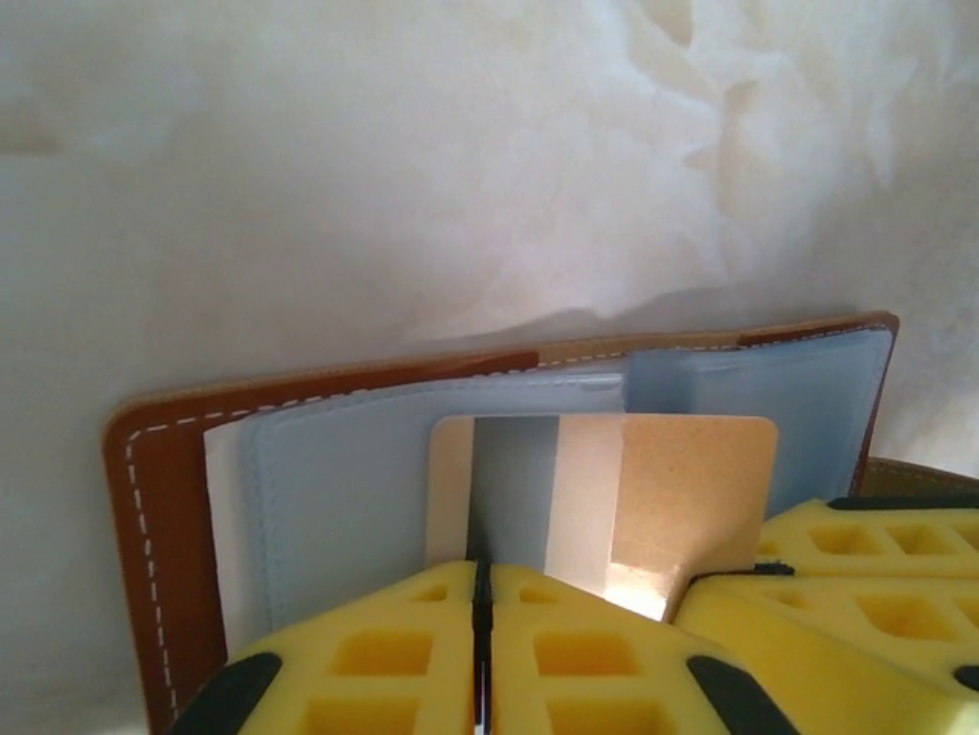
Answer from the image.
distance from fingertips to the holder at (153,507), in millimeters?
49 mm, roughly.
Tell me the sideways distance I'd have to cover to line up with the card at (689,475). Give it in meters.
Something like 0.031 m right.
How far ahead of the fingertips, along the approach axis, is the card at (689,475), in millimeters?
Estimated 7 mm.
